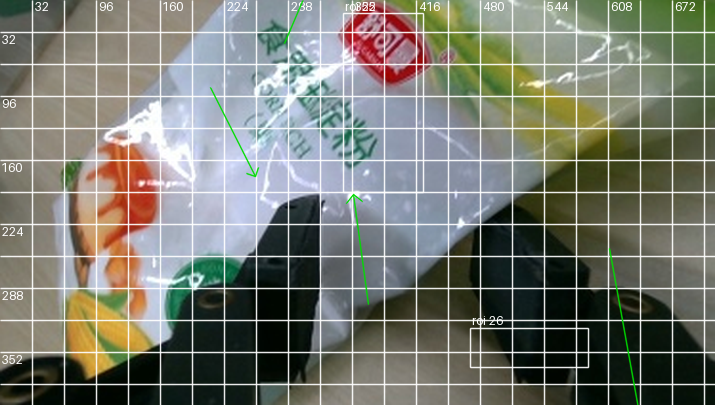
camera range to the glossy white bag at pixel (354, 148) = 11 cm.
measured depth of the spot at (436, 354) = 12 cm.
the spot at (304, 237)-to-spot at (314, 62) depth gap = 5 cm.
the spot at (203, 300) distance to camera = 7 cm.
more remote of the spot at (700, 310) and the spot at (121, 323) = The spot at (121, 323).
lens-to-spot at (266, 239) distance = 8 cm.
